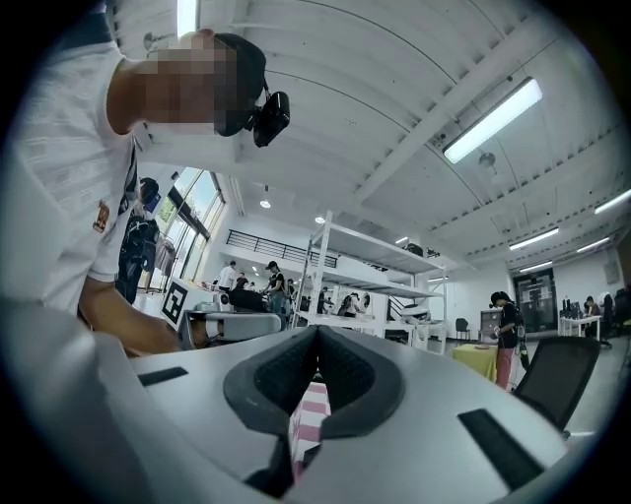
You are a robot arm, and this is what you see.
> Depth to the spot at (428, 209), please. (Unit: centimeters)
218.7 centimeters from the camera.
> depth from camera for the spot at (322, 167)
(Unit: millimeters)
I'd estimate 1914 millimeters.
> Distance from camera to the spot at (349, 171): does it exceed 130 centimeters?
Yes.
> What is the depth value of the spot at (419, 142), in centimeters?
Looks like 110.5 centimeters.
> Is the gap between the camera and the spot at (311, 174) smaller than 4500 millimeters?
Yes.
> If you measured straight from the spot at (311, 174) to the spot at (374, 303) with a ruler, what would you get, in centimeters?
Roughly 433.7 centimeters in a straight line.
